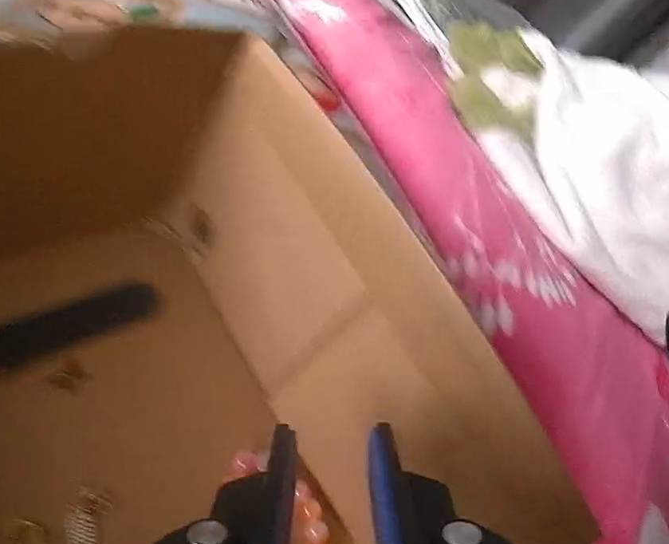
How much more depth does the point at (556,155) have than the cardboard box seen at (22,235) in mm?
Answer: 245 millimetres
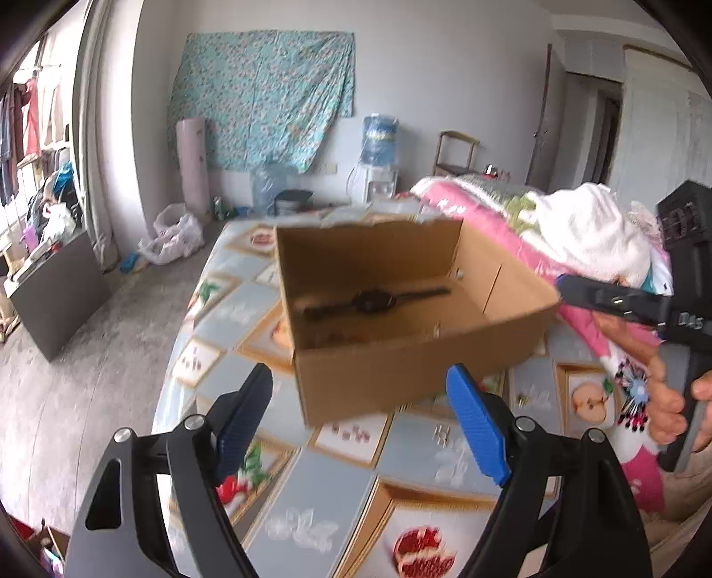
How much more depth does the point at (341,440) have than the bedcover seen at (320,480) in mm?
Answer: 34 millimetres
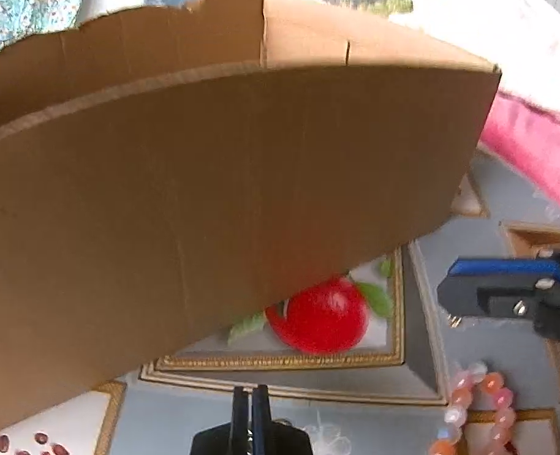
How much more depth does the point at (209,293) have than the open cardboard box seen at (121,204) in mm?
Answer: 46 millimetres
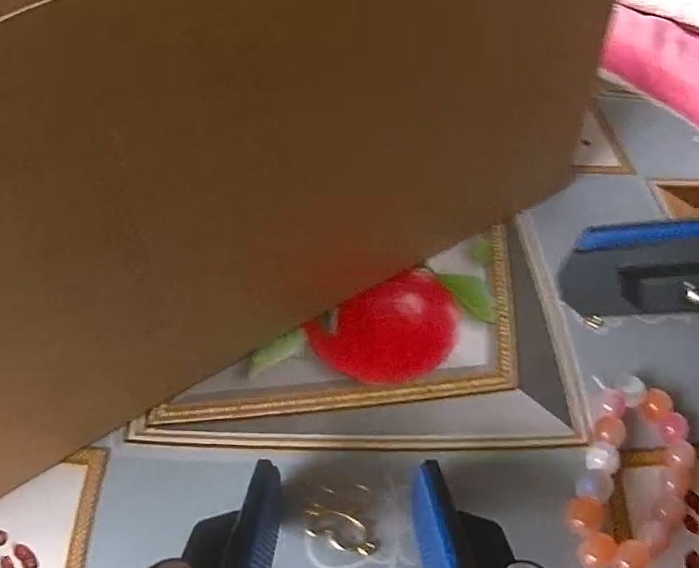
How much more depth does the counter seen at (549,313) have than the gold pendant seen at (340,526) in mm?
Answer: 50 millimetres
